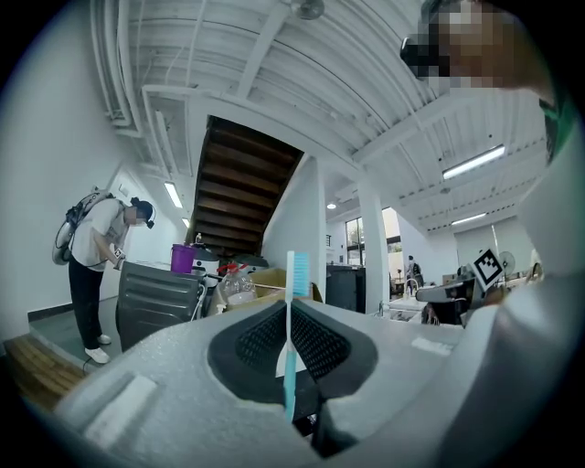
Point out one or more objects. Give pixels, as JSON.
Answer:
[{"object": "light-blue toothbrush", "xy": [290, 366]}]

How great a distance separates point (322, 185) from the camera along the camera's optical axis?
5.266 ft

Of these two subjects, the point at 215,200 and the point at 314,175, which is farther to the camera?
the point at 215,200

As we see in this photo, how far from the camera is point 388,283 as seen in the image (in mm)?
1516

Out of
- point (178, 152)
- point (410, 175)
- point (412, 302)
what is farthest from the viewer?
point (410, 175)

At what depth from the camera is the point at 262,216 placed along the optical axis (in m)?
2.373

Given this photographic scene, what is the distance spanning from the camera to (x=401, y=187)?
242.4 centimetres

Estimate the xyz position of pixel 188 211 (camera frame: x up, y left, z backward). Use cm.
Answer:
(65.5, 330.3, -385.8)

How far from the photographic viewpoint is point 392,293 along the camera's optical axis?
3.419m

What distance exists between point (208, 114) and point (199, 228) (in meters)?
1.779

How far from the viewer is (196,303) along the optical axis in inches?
26.68

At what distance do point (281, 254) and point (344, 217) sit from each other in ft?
18.642

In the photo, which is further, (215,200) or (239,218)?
(239,218)

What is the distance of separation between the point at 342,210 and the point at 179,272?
7.023m

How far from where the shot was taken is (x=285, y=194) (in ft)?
7.864

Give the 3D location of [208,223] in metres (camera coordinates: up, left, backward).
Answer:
(0.149, 1.470, -2.265)

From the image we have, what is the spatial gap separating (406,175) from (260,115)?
2672 millimetres

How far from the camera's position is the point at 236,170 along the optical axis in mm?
1800
